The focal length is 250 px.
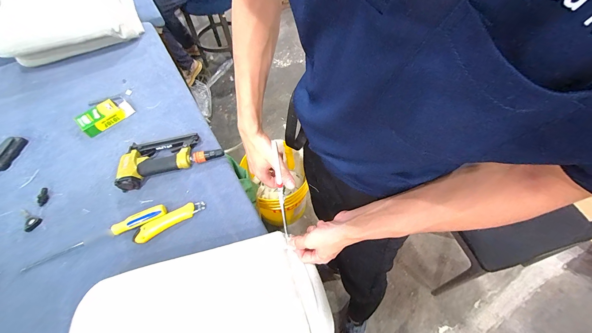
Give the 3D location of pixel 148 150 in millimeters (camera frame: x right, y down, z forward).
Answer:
(-402, -43, 677)

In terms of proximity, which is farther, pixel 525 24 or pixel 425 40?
pixel 425 40

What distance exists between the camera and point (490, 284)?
3.764 feet

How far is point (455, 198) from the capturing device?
0.330m

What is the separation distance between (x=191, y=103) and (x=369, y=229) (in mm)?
701

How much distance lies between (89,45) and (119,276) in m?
1.033

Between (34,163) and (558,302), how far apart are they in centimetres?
205.6

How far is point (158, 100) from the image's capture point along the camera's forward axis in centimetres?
82.0

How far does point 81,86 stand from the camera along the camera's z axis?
35.47 inches

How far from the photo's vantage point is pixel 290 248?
0.484 metres

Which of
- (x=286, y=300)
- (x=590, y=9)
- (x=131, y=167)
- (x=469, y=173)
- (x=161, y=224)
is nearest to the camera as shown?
(x=590, y=9)

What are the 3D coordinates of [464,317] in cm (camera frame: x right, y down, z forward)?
(73.2, 65.5, 108.4)

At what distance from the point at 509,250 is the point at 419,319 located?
0.494 meters

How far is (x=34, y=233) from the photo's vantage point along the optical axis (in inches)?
22.92

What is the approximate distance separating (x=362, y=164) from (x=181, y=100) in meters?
0.703

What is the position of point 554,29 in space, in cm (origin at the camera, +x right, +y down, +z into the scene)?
(13.4, -7.1, 12.9)

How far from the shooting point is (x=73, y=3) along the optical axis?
109.3 centimetres

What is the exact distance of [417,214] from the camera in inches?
14.00

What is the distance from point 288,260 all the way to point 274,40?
40.3cm

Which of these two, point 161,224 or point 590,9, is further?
point 161,224

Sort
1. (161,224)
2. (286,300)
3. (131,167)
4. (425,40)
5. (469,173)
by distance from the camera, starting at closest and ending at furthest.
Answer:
(425,40) < (469,173) < (286,300) < (161,224) < (131,167)

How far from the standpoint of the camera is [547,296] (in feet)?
3.672

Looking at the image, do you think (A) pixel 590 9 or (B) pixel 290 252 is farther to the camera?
(B) pixel 290 252
